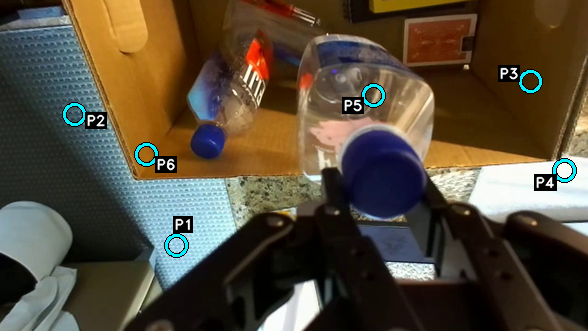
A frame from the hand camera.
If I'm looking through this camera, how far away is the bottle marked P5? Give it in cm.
approx. 18.3cm
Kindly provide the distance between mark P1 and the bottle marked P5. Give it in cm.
approx. 198.6cm
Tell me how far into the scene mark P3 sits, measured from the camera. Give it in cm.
approx. 36.6cm
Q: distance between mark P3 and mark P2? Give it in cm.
approx. 170.1cm
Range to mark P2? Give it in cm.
approx. 163.3cm
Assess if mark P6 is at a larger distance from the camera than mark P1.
no
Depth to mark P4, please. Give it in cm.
approx. 48.3cm
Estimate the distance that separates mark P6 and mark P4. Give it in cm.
approx. 49.6cm
